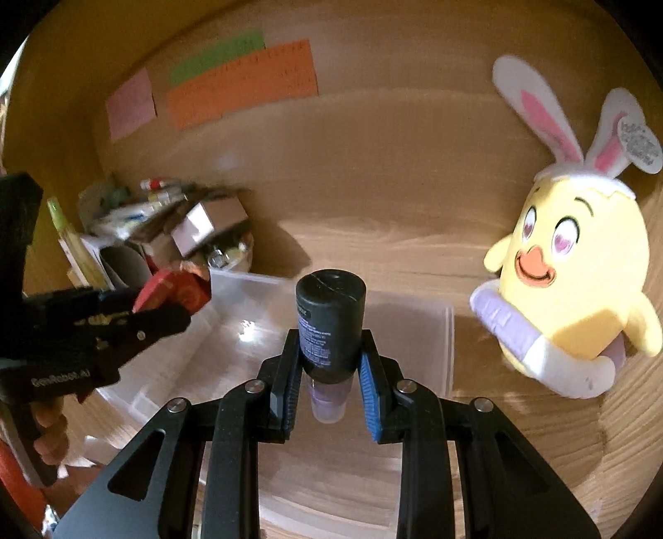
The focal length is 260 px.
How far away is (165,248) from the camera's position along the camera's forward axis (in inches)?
11.04

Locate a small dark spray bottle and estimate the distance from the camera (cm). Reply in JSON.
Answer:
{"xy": [329, 323], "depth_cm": 8.7}

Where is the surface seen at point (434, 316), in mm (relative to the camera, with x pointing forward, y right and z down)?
(175, 80, 30)

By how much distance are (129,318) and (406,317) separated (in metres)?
0.19

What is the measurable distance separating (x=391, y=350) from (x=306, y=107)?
0.816ft

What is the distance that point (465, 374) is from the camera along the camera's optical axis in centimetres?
19.2

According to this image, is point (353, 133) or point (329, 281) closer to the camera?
point (329, 281)

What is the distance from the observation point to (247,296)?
0.766 feet

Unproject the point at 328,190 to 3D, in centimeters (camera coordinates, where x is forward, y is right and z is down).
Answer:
(27.1, 0.2, -9.4)

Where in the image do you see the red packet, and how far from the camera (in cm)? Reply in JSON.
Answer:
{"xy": [172, 288], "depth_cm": 14.3}

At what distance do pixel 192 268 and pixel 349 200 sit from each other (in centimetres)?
18.1

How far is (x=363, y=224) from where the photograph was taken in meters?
0.29

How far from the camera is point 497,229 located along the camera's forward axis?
0.23 metres

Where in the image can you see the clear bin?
[414,332]

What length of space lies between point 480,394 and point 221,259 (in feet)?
0.99

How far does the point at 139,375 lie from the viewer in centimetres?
18.5

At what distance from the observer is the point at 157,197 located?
0.28 meters

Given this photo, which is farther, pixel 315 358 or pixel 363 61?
pixel 363 61

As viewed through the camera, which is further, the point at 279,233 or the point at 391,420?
the point at 279,233

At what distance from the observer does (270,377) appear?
0.276ft
